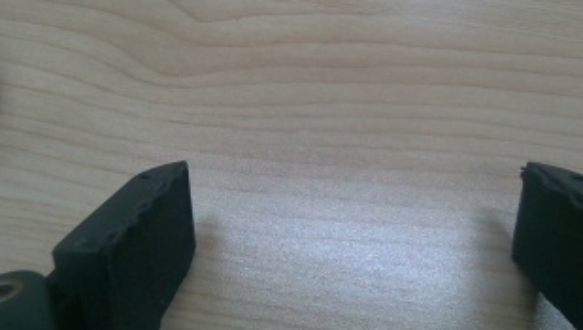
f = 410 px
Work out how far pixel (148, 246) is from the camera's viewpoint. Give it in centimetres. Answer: approximately 7.2 cm
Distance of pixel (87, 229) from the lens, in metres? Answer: approximately 0.066 m
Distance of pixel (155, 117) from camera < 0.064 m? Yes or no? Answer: no
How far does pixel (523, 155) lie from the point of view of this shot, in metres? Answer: approximately 0.112 m
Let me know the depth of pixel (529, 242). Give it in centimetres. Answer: approximately 8.3 cm
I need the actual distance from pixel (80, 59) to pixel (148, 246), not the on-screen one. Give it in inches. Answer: approximately 3.7 in
